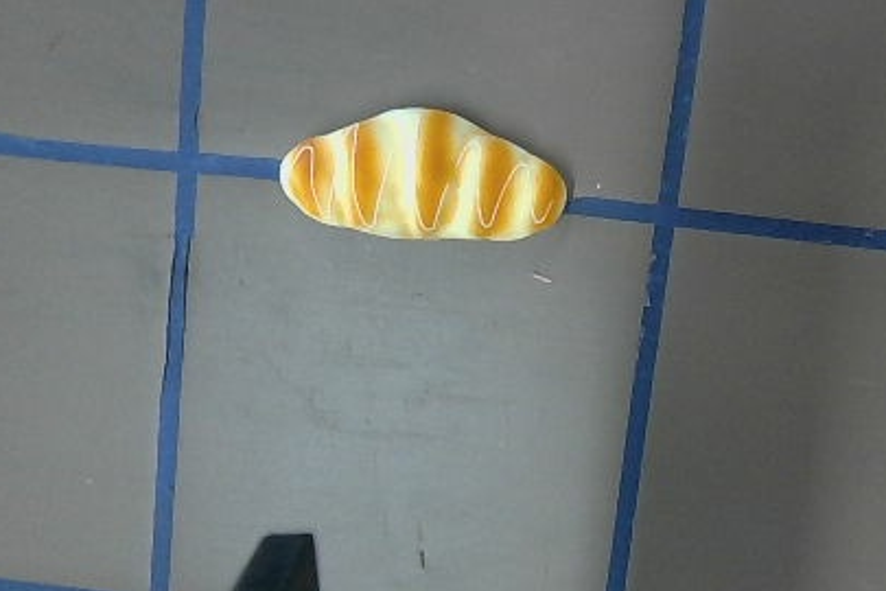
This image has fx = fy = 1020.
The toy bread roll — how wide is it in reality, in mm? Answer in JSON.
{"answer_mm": 59}

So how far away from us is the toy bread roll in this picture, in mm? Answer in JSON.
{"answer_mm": 463}

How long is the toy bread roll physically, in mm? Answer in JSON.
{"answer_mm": 129}

